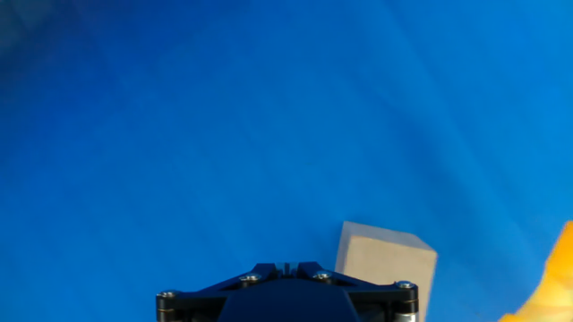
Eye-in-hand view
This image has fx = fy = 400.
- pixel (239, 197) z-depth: 339 millimetres.
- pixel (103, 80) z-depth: 342 millimetres.
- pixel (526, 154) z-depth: 326 millimetres.
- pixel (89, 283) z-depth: 348 millimetres.
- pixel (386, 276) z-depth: 275 millimetres.
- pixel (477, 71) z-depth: 326 millimetres.
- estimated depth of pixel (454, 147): 328 millimetres.
